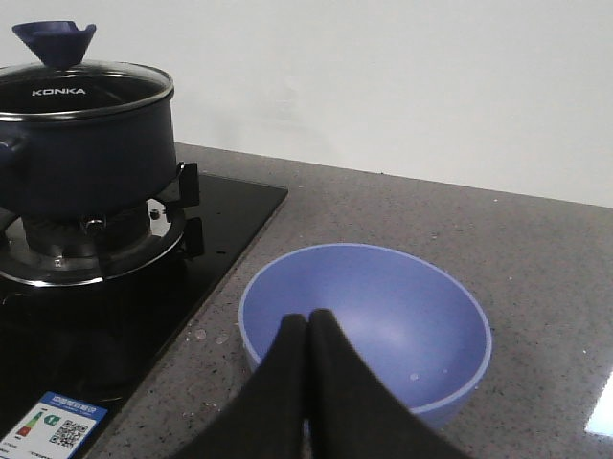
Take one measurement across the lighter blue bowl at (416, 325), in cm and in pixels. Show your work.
Physical span ≈ 14.5 cm
Edge pixels: (249, 284), (487, 363)
Span in pixels = √((487 − 249)² + (363 − 284)²) = 251 px
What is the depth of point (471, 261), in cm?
46.7
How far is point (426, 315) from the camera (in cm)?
32.8
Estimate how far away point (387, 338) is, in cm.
34.6
